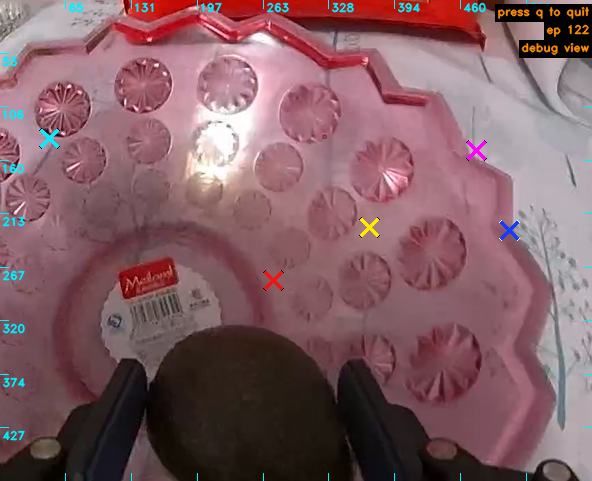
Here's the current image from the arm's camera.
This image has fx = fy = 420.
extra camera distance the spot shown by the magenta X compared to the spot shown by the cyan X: 7.5 centimeters.
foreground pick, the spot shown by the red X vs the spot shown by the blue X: The spot shown by the blue X.
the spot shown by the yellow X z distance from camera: 17.4 centimeters.
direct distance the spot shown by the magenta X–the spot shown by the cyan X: 25.1 centimeters.
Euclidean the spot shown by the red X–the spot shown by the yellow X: 4.8 centimeters.
